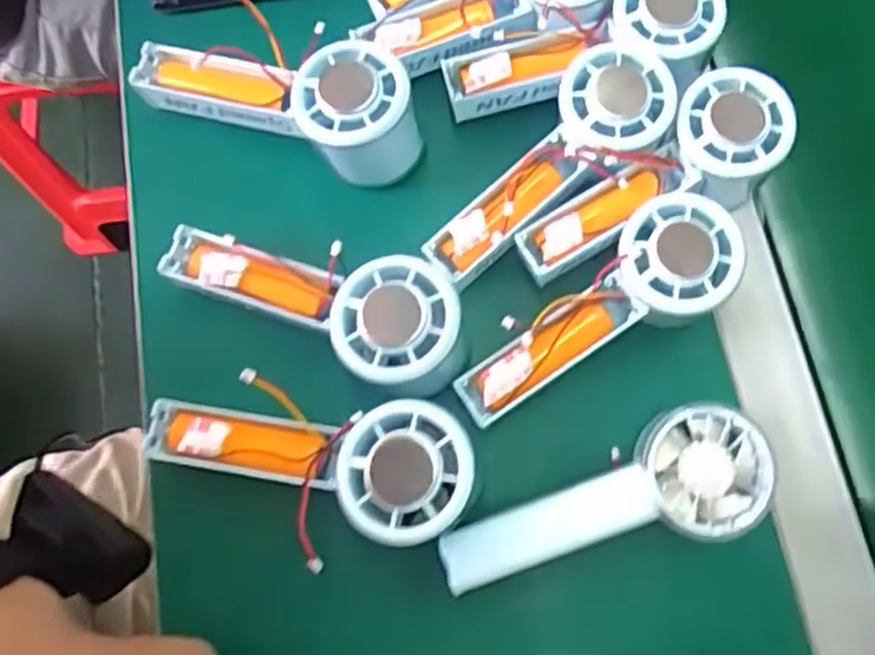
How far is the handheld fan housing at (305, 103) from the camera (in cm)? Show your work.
Edges: (142, 46), (422, 155)
Real span ≈ 16.1 cm
Span in the image = √((422 − 142)² + (155 − 46)²) = 300 px
Focal length ≈ 730 px
Distance from the camera = focal length × real span ÷ span in the image = 730 × 16.1 ÷ 300 = 39.2 cm
